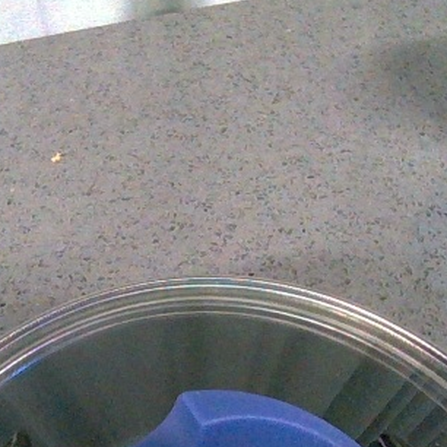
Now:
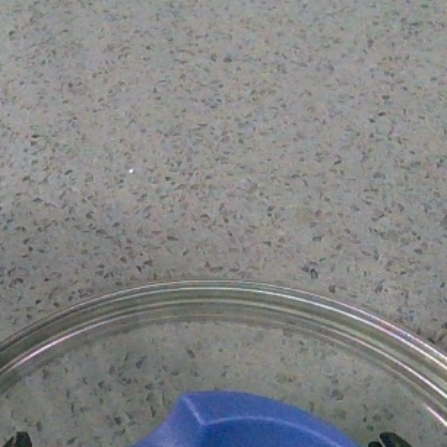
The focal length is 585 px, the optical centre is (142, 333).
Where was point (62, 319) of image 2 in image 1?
moved
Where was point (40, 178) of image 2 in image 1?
out of view
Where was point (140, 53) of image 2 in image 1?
out of view
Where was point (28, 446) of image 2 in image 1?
on the gripper
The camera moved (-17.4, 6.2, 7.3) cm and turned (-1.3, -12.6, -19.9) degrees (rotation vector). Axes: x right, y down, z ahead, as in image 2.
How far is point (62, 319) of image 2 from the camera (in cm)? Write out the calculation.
In image 1: it moved, so can't triangulate
Estimated depth ≈ 15.6 cm
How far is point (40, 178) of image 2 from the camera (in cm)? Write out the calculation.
In image 1: out of view, so can't triangulate
Estimated depth ≈ 19.5 cm
